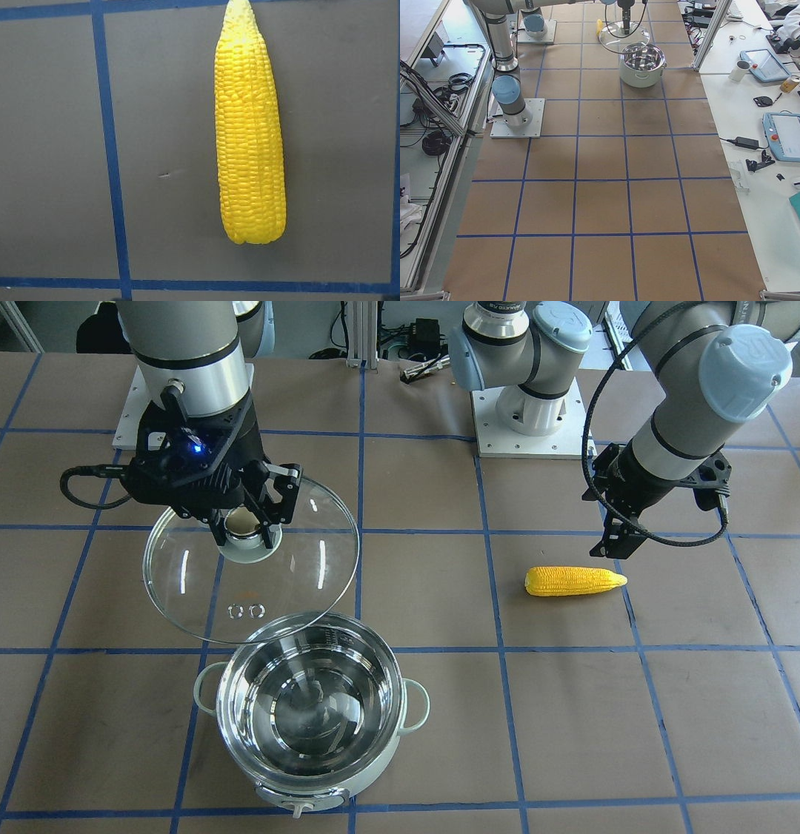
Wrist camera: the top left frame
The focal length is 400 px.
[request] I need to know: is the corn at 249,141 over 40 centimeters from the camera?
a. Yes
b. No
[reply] b. No
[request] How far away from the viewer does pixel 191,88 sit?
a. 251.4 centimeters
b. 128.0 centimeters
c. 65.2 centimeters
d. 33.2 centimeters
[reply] d. 33.2 centimeters
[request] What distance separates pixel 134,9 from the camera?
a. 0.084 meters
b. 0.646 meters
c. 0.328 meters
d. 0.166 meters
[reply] c. 0.328 meters
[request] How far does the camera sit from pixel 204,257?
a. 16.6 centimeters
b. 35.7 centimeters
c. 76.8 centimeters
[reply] b. 35.7 centimeters
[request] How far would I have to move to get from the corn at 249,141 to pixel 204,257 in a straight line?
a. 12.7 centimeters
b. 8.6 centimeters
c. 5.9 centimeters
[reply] a. 12.7 centimeters
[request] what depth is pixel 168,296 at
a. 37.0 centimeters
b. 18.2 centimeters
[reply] a. 37.0 centimeters
